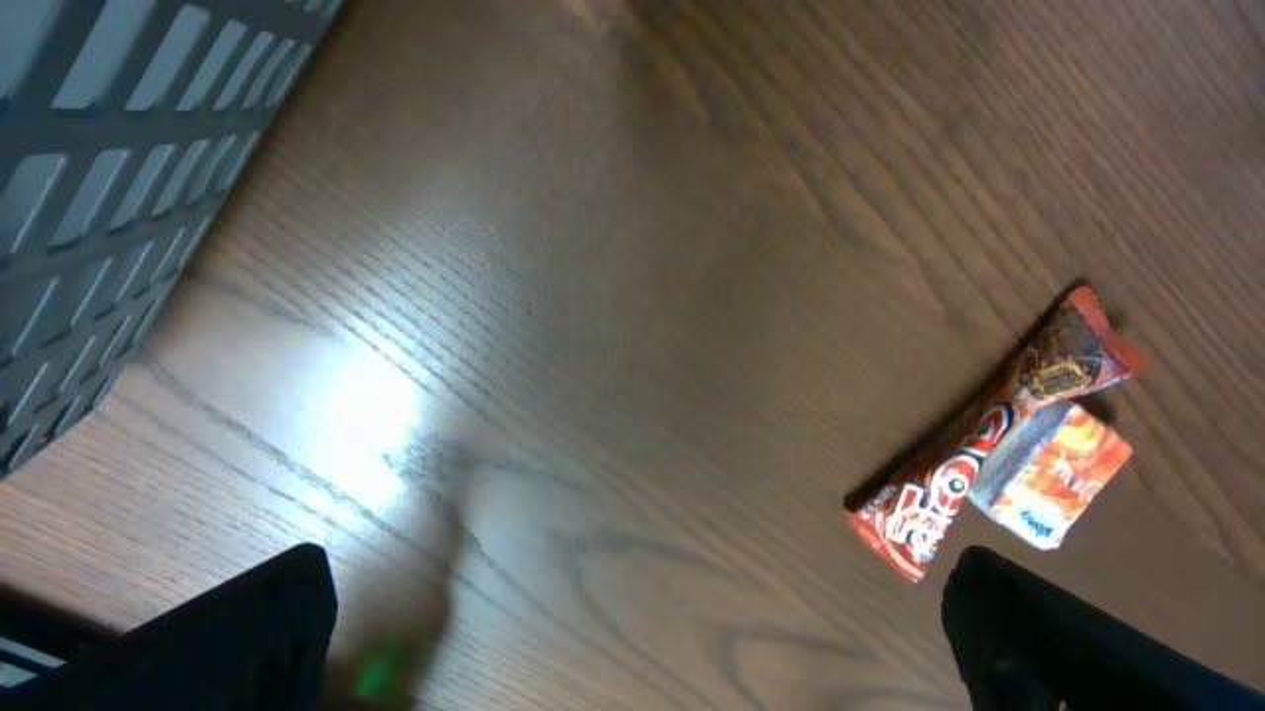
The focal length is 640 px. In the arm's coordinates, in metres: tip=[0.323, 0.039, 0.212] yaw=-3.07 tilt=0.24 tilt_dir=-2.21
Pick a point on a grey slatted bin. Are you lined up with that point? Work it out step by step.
Grey slatted bin: pixel (147, 81)
Spot straight below the gripper: (562, 300)
Offset right in the image ~ -0.102 m
Offset up in the image ~ 0.078 m
Image right, in the arm's axes = (cos(yaw), sin(yaw)) = (cos(-3.07), sin(-3.07)) = (-0.997, -0.072)
Image up, in the arm's axes = (-sin(yaw), cos(yaw)) = (0.072, -0.997)
Move = offset right * image right + offset up * image up = -0.102 * (-0.997, -0.072) + 0.078 * (0.072, -0.997) = (0.107, -0.070) m
Target = tip + move = (0.323, 0.039) + (0.107, -0.070) = (0.430, -0.031) m
Length of the move = sqrt(0.107**2 + (-0.070)**2) = 0.128 m
Lined up (within 0.02 m)? 0.128 >= 0.02, so no
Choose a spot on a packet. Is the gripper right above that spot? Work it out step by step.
Packet: pixel (1074, 358)
Spot straight below the gripper: (562, 300)
Offset right in the image ~ 0.256 m
Offset up in the image ~ -0.028 m
Image right, in the arm's axes = (cos(yaw), sin(yaw)) = (cos(-3.07), sin(-3.07)) = (-0.997, -0.072)
Image up, in the arm's axes = (-sin(yaw), cos(yaw)) = (0.072, -0.997)
Move = offset right * image right + offset up * image up = 0.256 * (-0.997, -0.072) + (-0.028) * (0.072, -0.997) = (-0.257, 0.009) m
Target = tip + move = (0.323, 0.039) + (-0.257, 0.009) = (0.066, 0.048) m
Length of the move = sqrt((-0.257)**2 + 0.009**2) = 0.257 m
Lined up (within 0.02 m)? 0.257 >= 0.02, so no
